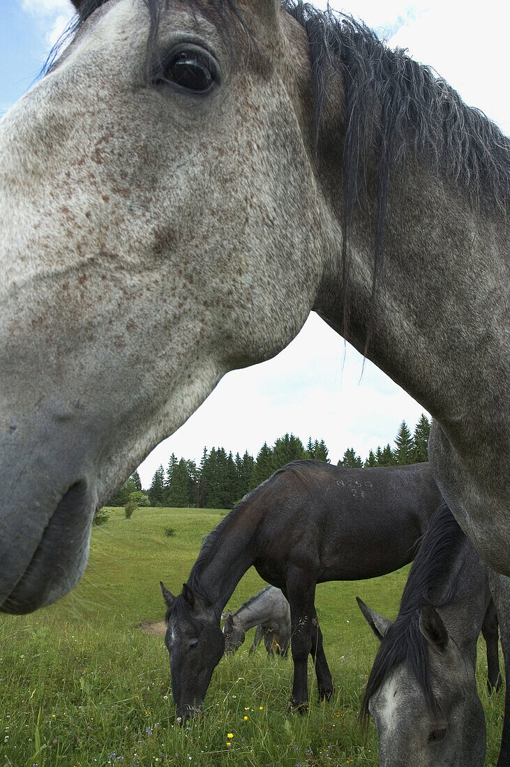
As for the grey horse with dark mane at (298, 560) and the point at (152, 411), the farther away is the grey horse with dark mane at (298, 560).
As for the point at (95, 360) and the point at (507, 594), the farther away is the point at (507, 594).
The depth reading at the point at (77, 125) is 167 centimetres.
